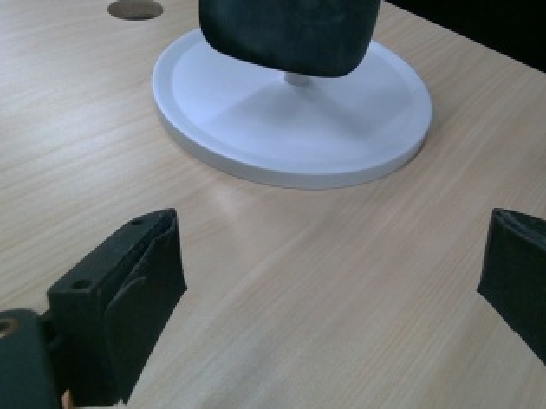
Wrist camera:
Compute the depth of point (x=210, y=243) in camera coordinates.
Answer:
about 19.6 cm
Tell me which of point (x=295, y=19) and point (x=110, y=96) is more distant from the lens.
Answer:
point (x=110, y=96)
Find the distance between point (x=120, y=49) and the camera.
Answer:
about 31.3 cm
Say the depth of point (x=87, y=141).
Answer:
about 23.9 cm
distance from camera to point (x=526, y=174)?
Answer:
about 25.1 cm
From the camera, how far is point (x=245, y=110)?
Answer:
about 25.5 cm
